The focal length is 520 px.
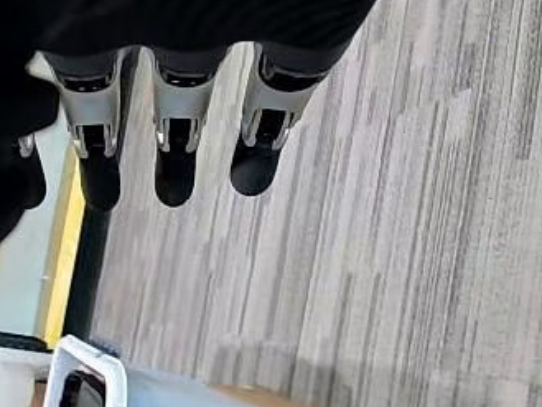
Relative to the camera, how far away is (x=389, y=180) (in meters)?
0.849

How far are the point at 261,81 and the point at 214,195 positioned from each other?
1.115 meters

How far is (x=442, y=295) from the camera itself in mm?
725

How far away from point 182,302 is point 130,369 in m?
0.645

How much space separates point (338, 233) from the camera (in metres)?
0.900

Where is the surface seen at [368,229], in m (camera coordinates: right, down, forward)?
(0.145, 0.043, 0.852)

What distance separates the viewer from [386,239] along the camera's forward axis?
820 mm

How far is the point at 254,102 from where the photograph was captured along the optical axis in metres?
0.148

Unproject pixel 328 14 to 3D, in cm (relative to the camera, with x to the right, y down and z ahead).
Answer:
(0.9, -3.0, 9.5)

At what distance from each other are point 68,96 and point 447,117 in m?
0.725

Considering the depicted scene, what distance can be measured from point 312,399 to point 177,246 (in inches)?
24.36

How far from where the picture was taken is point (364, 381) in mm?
779

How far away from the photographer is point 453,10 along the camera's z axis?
2.757 feet

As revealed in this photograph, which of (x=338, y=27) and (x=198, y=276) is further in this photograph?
(x=198, y=276)

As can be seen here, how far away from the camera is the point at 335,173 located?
37.14 inches

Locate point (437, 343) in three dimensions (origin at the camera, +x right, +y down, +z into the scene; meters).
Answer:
(0.209, 0.182, 0.711)

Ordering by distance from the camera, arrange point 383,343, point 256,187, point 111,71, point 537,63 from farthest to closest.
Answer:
point 383,343
point 537,63
point 256,187
point 111,71

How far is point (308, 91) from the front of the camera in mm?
138

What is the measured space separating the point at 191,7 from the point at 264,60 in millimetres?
44

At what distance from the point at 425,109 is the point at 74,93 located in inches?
29.59

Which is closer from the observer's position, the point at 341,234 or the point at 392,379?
the point at 392,379

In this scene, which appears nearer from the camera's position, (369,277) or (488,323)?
(488,323)

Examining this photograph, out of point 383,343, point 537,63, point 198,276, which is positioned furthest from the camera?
point 198,276
